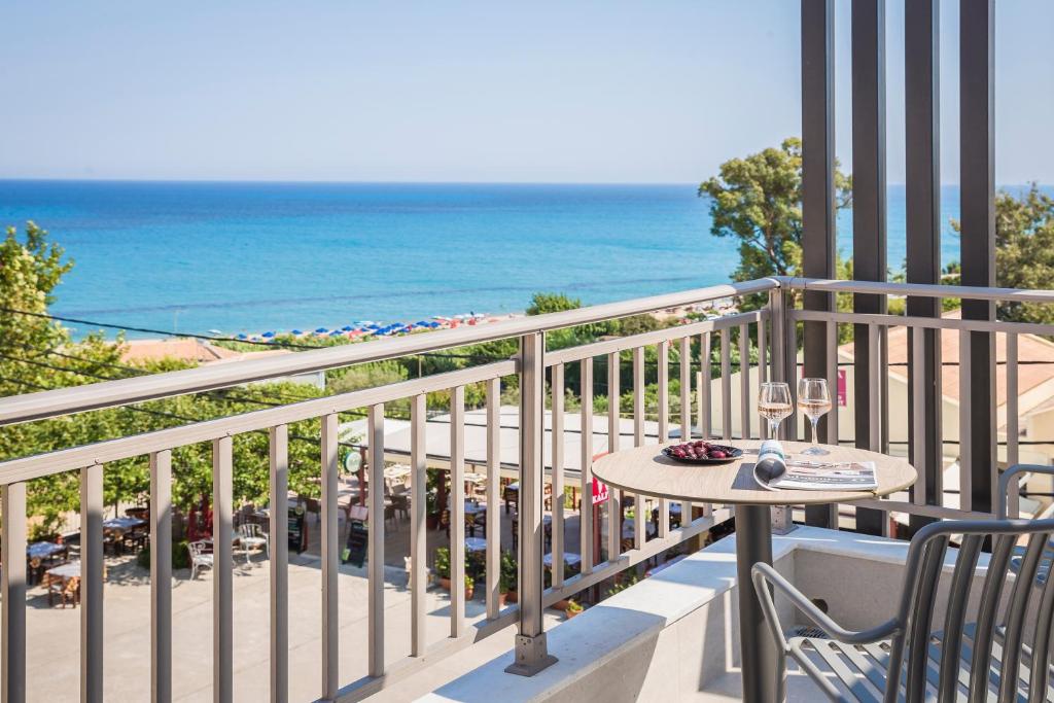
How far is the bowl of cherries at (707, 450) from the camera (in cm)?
218.2
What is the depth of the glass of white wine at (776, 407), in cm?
229.5
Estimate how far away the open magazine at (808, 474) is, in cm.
203.3
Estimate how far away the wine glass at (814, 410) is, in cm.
237.3
